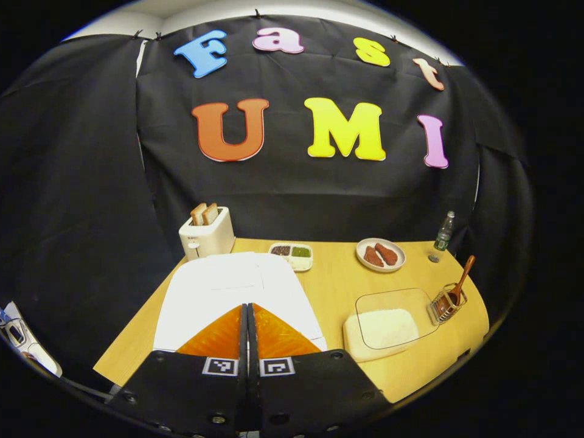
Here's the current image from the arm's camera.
<question>Am I right that the spot at pixel (166, 199) is closer to the camera than the spot at pixel (236, 84), or not? Write 1 for yes and 0 for no.</question>
<answer>0</answer>
<question>I'm trying to figure out how much farther back the spot at pixel (152, 228) is than the spot at pixel (323, 324). Any idea in centimetres?</question>
<answer>The additional distance from the camera to the spot at pixel (152, 228), beyond the spot at pixel (323, 324), is 30.5 centimetres.</answer>
<question>Estimate how far from the lens the spot at pixel (94, 191) is. Report lengths in centimetres.</question>
<answer>The estimated depth of the spot at pixel (94, 191) from the camera is 40.9 centimetres.</answer>
<question>How far do you reckon the spot at pixel (323, 324) is from the spot at pixel (269, 163) in centimetres?</question>
<answer>In the real scene, the spot at pixel (323, 324) and the spot at pixel (269, 163) are separated by 65.0 centimetres, point to point.</answer>
<question>I need the actual distance from the spot at pixel (236, 84) to the spot at pixel (94, 191), not the on-screen one. Report lengths in centimetres.</question>
<answer>The 3D distance between the spot at pixel (236, 84) and the spot at pixel (94, 191) comes to 72.4 centimetres.</answer>
<question>How far do you reckon the spot at pixel (117, 266) is from the spot at pixel (152, 228) in centimetres?</question>
<answer>The segment joining the spot at pixel (117, 266) and the spot at pixel (152, 228) has a length of 26.3 centimetres.</answer>
<question>Depth reading at the spot at pixel (117, 266) in centimetres?</question>
<answer>The spot at pixel (117, 266) has a depth from the camera of 52.3 centimetres.</answer>
<question>Checking: how far is the spot at pixel (269, 163) from my camera right now in centimetres?</question>
<answer>Measured from the camera, the spot at pixel (269, 163) is 73.5 centimetres away.</answer>
